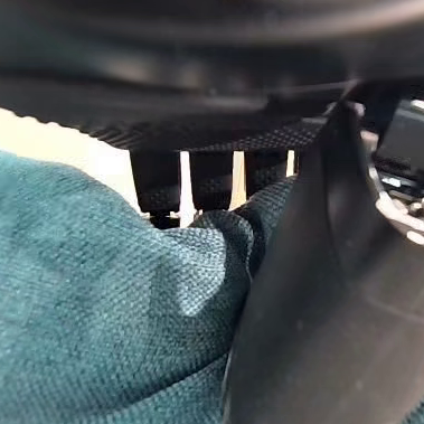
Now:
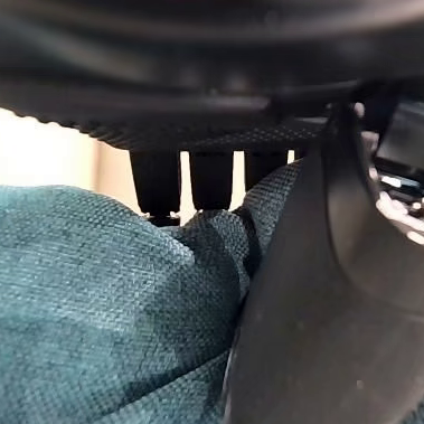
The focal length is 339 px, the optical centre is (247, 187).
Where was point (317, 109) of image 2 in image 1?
on the gripper
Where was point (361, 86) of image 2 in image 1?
on the gripper
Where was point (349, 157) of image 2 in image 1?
on the gripper
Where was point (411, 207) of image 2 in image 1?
on the gripper
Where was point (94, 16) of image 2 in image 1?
on the gripper
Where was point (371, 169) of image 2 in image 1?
on the gripper
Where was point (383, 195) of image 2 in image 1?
on the gripper
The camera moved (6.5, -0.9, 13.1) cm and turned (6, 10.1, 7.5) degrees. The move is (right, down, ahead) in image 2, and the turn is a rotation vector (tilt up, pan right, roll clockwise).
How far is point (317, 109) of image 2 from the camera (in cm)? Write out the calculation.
Match in image 1: it moves with the camera, so can't triangulate
Estimated depth ~ 7.0 cm
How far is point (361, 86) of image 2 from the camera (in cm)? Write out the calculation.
Match in image 1: it moves with the camera, so can't triangulate
Estimated depth ~ 6.3 cm
